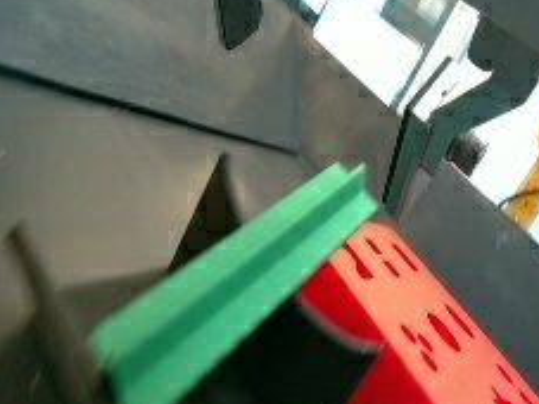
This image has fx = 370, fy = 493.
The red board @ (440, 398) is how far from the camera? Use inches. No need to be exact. Maybe 9 inches.
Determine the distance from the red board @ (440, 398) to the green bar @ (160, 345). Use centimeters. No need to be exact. I get 19 centimeters.
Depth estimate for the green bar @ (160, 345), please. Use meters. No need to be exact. It's roughly 0.13 meters from the lens.
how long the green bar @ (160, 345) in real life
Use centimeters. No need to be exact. Roughly 15 centimeters.
